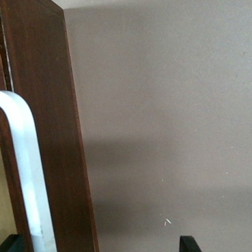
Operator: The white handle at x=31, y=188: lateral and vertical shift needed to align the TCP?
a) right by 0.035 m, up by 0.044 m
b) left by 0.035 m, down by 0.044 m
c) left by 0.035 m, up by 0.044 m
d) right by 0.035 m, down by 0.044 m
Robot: c)
